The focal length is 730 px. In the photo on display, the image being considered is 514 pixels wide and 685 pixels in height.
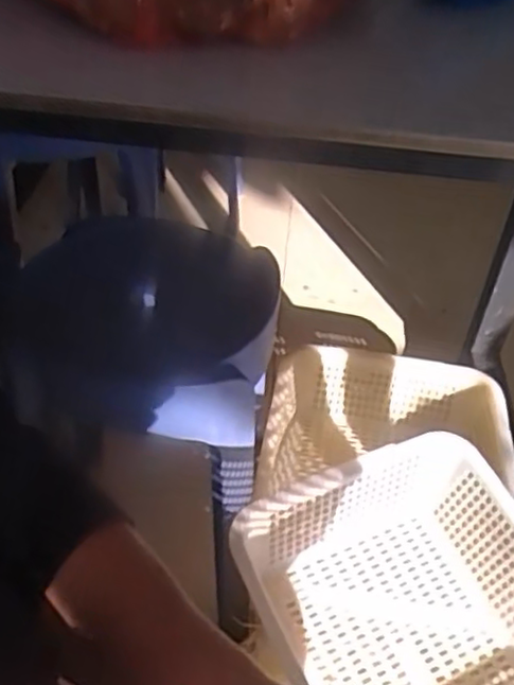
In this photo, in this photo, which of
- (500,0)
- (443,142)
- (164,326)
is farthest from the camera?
(164,326)

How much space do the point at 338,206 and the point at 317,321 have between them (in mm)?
288

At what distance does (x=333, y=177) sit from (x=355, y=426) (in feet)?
1.931

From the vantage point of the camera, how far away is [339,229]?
154.8 centimetres

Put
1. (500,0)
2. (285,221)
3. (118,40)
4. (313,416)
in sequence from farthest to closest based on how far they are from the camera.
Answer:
(285,221) > (313,416) > (500,0) > (118,40)

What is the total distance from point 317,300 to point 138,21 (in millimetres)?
1048

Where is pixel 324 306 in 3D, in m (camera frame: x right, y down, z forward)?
(0.137, -0.071, 1.467)

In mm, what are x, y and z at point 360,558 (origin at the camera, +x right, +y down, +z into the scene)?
(119, 245, 830)

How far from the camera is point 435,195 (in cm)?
133.1

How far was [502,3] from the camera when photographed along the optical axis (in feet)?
1.858

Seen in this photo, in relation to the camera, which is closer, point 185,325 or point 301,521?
point 185,325

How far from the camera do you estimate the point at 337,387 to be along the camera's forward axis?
1171mm

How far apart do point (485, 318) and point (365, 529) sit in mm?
486

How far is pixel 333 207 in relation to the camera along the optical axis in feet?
5.090

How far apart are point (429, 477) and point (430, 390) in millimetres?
330

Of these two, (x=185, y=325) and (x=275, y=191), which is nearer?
(x=185, y=325)

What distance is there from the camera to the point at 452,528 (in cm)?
84.0

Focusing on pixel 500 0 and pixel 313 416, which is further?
pixel 313 416

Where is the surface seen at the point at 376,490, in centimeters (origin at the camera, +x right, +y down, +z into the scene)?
(13.6, 16.7, 82.8)

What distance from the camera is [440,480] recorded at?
0.825 meters

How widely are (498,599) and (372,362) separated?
0.437 metres

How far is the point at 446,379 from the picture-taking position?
1.127 m

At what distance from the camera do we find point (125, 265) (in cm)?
74.4
